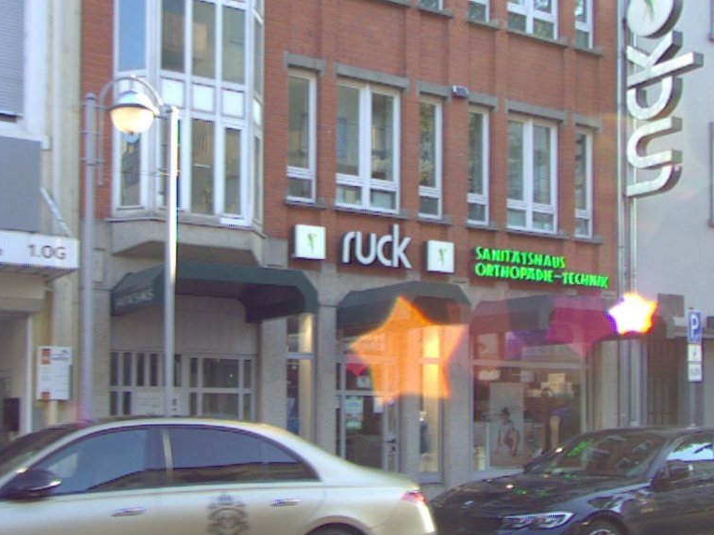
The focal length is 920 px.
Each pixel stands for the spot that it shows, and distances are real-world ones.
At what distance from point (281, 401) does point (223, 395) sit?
0.96 m

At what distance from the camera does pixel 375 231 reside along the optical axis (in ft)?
40.9

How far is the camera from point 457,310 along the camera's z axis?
460 inches

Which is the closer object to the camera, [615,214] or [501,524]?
[501,524]

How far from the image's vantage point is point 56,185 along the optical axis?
10214 millimetres

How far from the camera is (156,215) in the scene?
1041cm

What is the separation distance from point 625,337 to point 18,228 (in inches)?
383

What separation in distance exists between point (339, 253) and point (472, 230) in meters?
2.48

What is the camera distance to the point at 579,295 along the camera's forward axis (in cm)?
1290

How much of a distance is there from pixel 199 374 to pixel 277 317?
6.30 ft

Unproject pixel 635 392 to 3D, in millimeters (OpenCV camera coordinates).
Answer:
(4388, 1961, 15441)

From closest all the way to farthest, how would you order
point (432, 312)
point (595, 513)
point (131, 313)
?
point (595, 513), point (131, 313), point (432, 312)

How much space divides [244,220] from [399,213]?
266 centimetres

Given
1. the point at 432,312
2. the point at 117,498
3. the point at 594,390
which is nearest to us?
the point at 117,498

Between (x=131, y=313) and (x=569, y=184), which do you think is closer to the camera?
(x=131, y=313)

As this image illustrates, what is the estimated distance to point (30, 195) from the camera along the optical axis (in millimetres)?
8820

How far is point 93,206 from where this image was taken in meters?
10.4

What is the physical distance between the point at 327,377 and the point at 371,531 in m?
5.32

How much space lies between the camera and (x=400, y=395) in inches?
500

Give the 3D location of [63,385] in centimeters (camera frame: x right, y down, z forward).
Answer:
(-327, 125, 988)

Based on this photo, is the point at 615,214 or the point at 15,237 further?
the point at 615,214

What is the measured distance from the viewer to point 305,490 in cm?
646

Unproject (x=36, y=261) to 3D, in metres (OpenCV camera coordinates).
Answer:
(-3.30, -0.09, 9.19)
